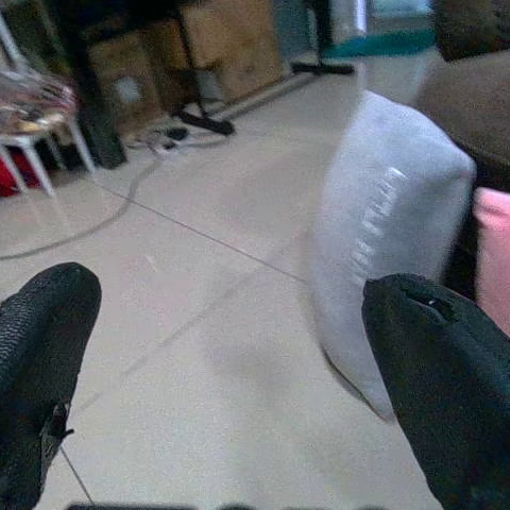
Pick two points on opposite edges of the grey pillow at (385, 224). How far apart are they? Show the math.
Actual size ≈ 38.3 cm
Endpoints: (335, 365), (424, 116)
Apparent size = √((424 − 335)² + (365 − 116)²) = 264 px
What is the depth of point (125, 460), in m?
0.710
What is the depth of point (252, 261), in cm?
101.9
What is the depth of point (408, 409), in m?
0.085
